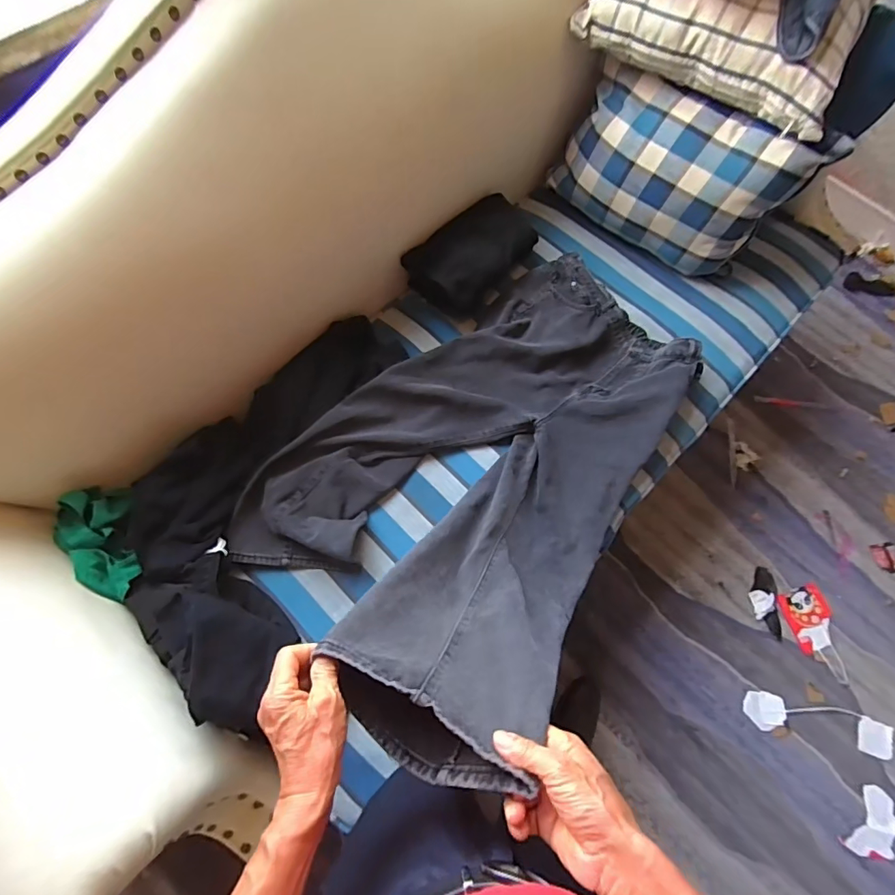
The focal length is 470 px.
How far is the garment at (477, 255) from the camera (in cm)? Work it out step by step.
Opposite edges: (513, 204), (425, 300)
Actual size ≈ 26.1 cm
Size in pixels = √((513 − 425)² + (300 − 204)²) = 130 px
Distance from the camera = focal length × actual size / size in pixels = 470 × 26.1 / 130 = 94.4 cm
